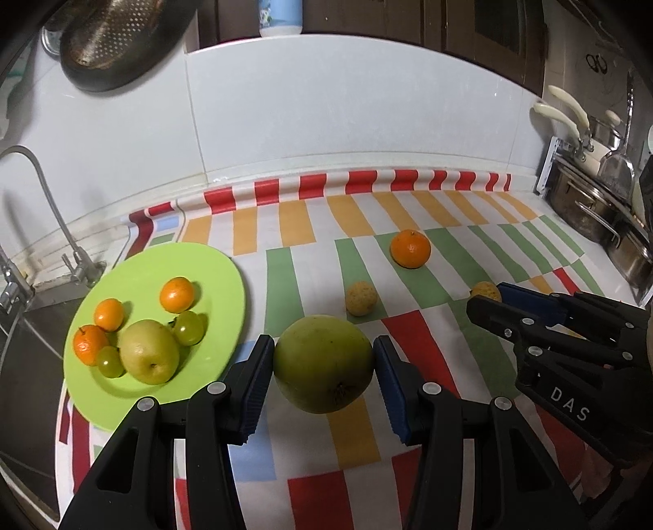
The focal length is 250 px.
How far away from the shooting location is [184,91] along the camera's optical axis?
221mm

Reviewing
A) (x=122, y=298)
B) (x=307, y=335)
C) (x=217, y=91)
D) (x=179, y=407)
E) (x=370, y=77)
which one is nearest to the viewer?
(x=179, y=407)

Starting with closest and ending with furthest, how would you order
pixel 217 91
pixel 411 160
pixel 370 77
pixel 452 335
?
pixel 452 335
pixel 217 91
pixel 370 77
pixel 411 160

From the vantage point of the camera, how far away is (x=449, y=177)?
0.371 metres

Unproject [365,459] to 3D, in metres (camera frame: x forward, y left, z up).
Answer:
(0.127, -0.027, -0.116)

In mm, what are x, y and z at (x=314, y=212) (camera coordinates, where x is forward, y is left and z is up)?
(330, 12, 87)

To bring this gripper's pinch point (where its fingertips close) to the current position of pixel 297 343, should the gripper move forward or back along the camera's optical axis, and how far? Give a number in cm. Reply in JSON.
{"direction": "back", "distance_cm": 2.9}

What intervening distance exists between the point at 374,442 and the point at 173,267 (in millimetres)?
257

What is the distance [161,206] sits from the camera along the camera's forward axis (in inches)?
11.91

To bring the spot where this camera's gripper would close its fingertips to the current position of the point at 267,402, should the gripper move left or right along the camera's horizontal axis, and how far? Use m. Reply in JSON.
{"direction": "left", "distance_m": 0.039}

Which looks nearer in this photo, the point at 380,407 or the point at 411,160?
the point at 380,407

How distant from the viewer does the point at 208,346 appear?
0.570ft

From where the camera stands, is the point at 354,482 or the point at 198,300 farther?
the point at 198,300

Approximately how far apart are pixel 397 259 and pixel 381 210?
0.115 m

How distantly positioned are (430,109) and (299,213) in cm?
27.1

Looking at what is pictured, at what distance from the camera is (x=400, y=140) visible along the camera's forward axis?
0.340 meters

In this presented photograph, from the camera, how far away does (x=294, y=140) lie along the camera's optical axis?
314mm

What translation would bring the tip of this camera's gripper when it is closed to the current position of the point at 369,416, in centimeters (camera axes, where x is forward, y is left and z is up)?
(1.9, -3.1, -6.0)

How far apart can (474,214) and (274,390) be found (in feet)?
1.212

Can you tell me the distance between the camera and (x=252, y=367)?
0.087 meters

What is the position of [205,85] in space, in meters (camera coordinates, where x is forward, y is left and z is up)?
(0.225, 0.151, 0.248)

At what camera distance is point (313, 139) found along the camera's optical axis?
31.9 centimetres

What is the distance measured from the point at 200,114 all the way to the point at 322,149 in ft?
0.602

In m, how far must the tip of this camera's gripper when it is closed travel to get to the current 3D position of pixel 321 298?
0.096

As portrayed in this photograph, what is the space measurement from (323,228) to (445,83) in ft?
1.032

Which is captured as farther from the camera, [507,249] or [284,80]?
[507,249]

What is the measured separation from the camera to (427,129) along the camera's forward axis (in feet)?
1.080
